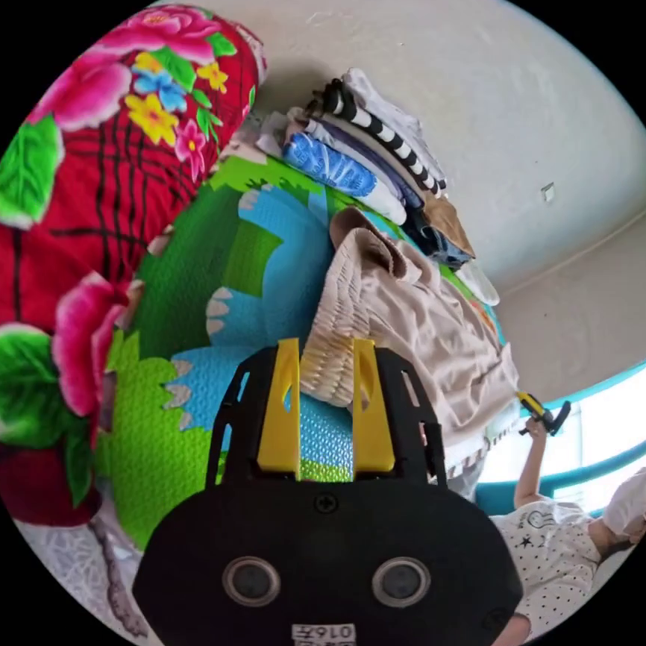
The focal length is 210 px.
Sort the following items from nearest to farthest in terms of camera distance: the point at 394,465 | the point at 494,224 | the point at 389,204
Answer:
1. the point at 394,465
2. the point at 389,204
3. the point at 494,224

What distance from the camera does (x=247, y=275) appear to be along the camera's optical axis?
0.813 ft

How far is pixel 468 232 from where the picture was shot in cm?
109.9

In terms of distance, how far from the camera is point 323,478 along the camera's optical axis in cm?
19.1

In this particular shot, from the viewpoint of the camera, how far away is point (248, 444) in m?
0.06

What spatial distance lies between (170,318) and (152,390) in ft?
0.23

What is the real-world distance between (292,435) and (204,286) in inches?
7.87

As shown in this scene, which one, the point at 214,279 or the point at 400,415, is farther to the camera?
the point at 214,279

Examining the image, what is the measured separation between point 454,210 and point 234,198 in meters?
1.00

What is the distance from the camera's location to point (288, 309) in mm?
264

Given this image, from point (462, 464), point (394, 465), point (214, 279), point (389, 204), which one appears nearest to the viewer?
point (394, 465)

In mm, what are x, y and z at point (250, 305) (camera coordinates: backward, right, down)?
(-234, -84, -21)

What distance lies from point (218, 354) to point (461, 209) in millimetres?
1358

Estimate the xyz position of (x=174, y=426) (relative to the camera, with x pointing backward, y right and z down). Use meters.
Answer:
(-0.139, -0.128, 0.085)

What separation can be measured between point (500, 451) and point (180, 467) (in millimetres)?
3222

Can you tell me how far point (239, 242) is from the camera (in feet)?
0.86

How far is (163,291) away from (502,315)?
2.69 m

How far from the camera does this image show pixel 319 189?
472 mm

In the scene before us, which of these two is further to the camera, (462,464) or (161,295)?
(462,464)

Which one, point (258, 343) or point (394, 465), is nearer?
point (394, 465)

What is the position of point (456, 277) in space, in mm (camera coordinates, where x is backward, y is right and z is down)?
(-863, 625, -226)

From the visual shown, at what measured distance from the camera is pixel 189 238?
21.8 centimetres

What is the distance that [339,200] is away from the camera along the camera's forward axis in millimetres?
501
